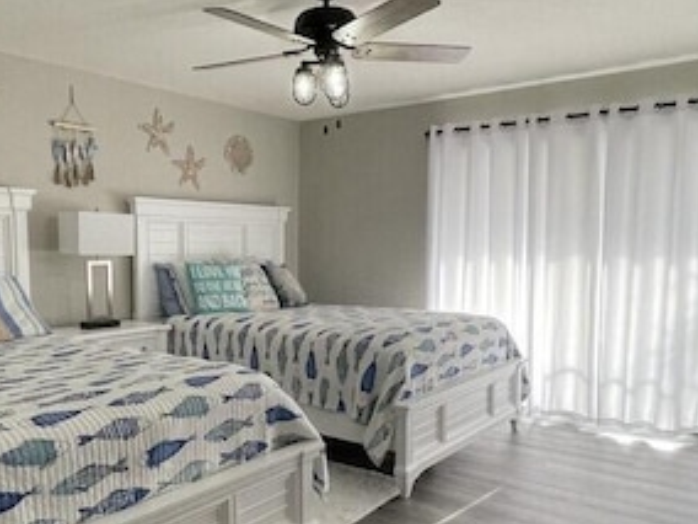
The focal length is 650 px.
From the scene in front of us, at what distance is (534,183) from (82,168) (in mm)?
3057

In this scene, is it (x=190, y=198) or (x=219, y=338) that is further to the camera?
(x=190, y=198)

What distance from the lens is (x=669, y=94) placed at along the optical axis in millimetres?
4327

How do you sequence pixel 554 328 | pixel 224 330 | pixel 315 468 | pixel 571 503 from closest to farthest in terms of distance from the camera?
pixel 315 468, pixel 571 503, pixel 224 330, pixel 554 328

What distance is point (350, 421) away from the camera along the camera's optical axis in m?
3.32

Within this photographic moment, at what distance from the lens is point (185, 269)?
4391 mm

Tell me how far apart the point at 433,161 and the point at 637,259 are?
160 centimetres

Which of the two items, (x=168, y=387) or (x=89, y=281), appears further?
(x=89, y=281)

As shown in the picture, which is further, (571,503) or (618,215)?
(618,215)

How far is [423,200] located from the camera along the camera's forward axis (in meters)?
5.23

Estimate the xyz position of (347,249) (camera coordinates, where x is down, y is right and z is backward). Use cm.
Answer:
(-8, -4, -565)

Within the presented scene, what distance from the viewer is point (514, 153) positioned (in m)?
4.79

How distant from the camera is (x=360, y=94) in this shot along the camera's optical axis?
4.99m

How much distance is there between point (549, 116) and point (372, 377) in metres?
2.42

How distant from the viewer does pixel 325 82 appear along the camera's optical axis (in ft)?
9.17

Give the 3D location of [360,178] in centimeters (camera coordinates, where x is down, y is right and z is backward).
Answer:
(-68, 6, -558)

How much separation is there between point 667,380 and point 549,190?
4.70 ft

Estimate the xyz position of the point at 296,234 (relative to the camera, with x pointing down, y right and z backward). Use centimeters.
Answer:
(-23, -52, -596)

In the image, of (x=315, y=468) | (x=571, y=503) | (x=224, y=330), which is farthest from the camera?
(x=224, y=330)

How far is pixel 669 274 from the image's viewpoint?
425cm

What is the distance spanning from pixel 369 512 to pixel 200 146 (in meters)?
3.11

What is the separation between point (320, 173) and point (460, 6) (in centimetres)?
275

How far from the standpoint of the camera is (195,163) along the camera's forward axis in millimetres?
4891
